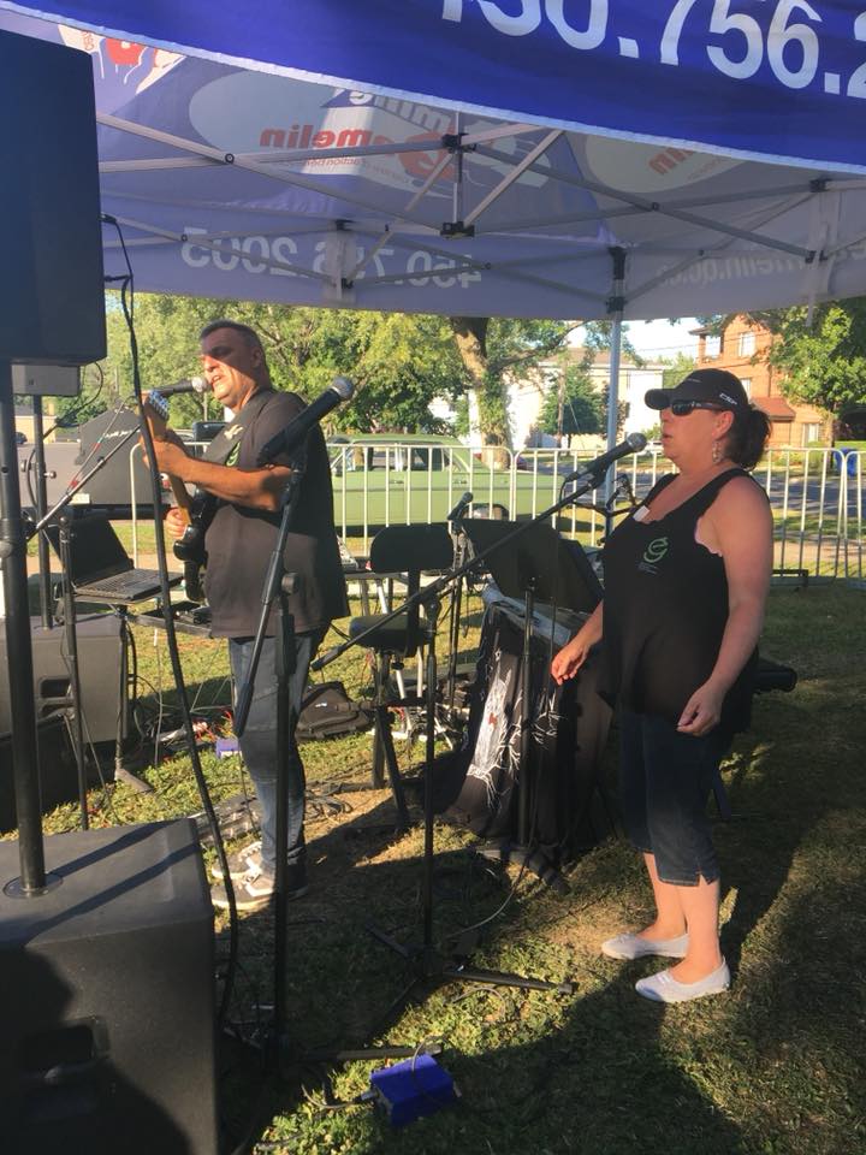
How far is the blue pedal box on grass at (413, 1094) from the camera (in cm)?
234.6
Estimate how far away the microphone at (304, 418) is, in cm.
227.3
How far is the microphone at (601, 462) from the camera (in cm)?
279.5
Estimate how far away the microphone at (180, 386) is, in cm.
310.0
